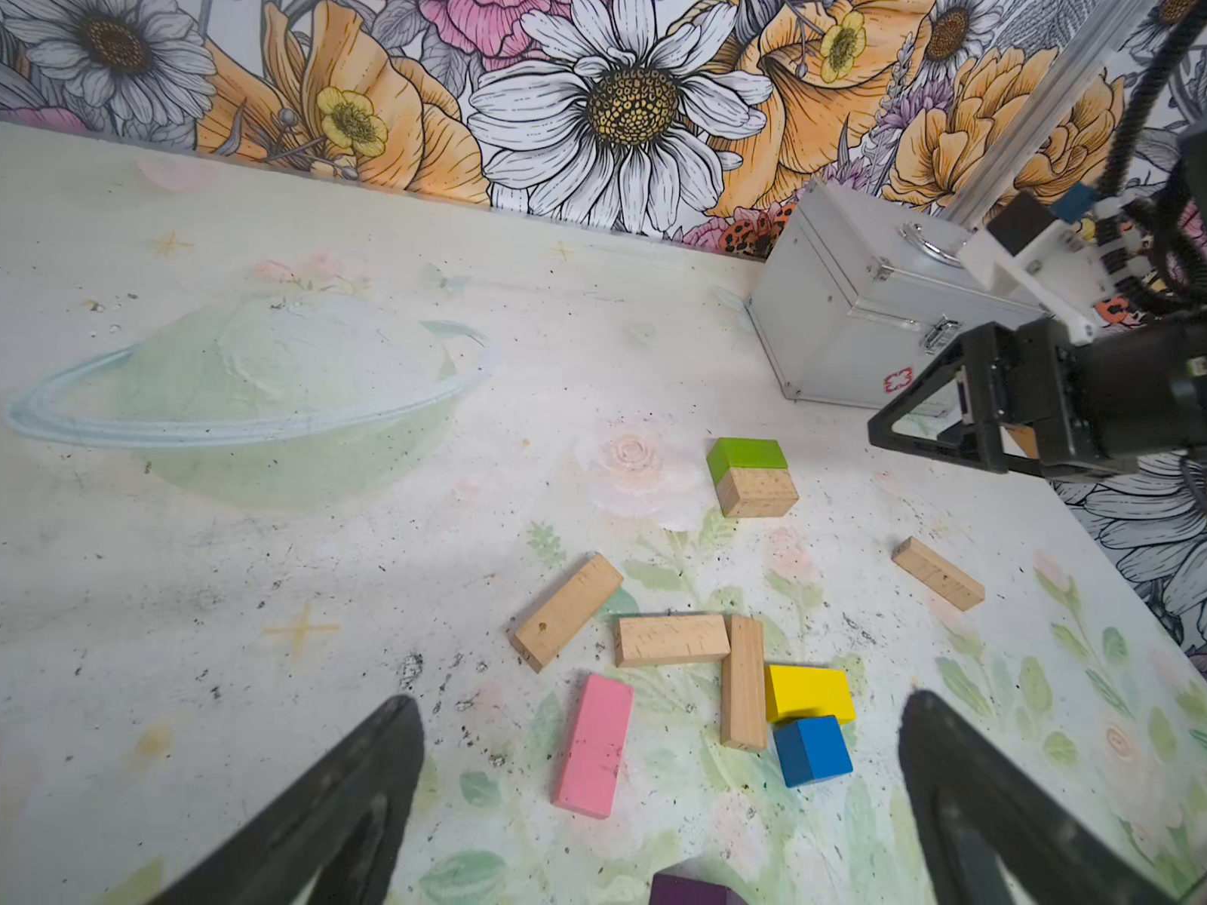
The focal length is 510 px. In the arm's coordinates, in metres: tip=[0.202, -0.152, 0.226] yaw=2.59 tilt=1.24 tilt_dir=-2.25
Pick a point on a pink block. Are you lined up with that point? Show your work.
Pink block: pixel (600, 730)
Going straight down, the gripper lands at: (500, 862)
Gap right in the image: about 0.039 m
Gap up in the image: about 0.052 m
Image right, in the arm's axes = (cos(yaw), sin(yaw)) = (cos(2.59), sin(2.59)) = (-0.852, 0.524)
Image up, in the arm's axes = (-sin(yaw), cos(yaw)) = (-0.524, -0.852)
Move = gap right * image right + gap up * image up = 0.039 * (-0.852, 0.524) + 0.052 * (-0.524, -0.852) = (-0.060, -0.024) m
Goal = tip + move = (0.202, -0.152) + (-0.060, -0.024) = (0.142, -0.176) m
Length of the move = sqrt((-0.060)^2 + (-0.024)^2) = 0.065 m
Lined up (within 0.02 m)? 0.065 >= 0.02, so no
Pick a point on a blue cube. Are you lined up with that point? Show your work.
Blue cube: pixel (811, 746)
Going straight down, the gripper lands at: (500, 862)
Gap right in the image: about 0.164 m
Gap up in the image: about 0.052 m
Image right, in the arm's axes = (cos(yaw), sin(yaw)) = (cos(2.59), sin(2.59)) = (-0.852, 0.524)
Image up, in the arm's axes = (-sin(yaw), cos(yaw)) = (-0.524, -0.852)
Move = gap right * image right + gap up * image up = 0.164 * (-0.852, 0.524) + 0.052 * (-0.524, -0.852) = (-0.167, 0.042) m
Goal = tip + move = (0.202, -0.152) + (-0.167, 0.042) = (0.035, -0.110) m
Length of the move = sqrt((-0.167)^2 + 0.042^2) = 0.172 m
Lined up (within 0.02 m)? 0.172 >= 0.02, so no
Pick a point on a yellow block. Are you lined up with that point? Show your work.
Yellow block: pixel (806, 692)
Going straight down, the gripper lands at: (500, 862)
Gap right in the image: about 0.177 m
Gap up in the image: about 0.084 m
Image right, in the arm's axes = (cos(yaw), sin(yaw)) = (cos(2.59), sin(2.59)) = (-0.852, 0.524)
Image up, in the arm's axes = (-sin(yaw), cos(yaw)) = (-0.524, -0.852)
Move = gap right * image right + gap up * image up = 0.177 * (-0.852, 0.524) + 0.084 * (-0.524, -0.852) = (-0.195, 0.021) m
Goal = tip + move = (0.202, -0.152) + (-0.195, 0.021) = (0.007, -0.131) m
Length of the move = sqrt((-0.195)^2 + 0.021^2) = 0.196 m
Lined up (within 0.02 m)? 0.196 >= 0.02, so no
